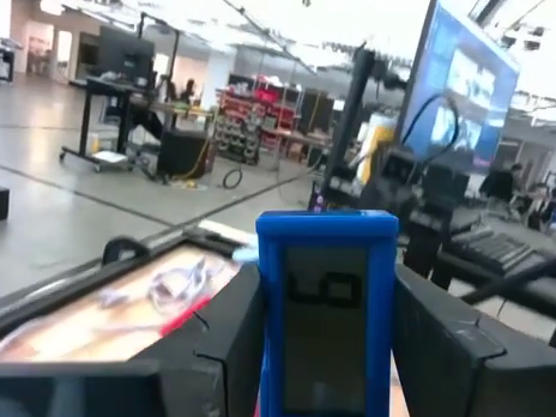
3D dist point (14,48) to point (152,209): 3.82 meters
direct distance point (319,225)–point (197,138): 4.35 meters
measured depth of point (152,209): 3.43 meters
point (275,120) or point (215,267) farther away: point (275,120)
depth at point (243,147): 5.17 meters
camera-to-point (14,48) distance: 5.36 meters
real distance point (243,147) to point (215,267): 4.60 meters
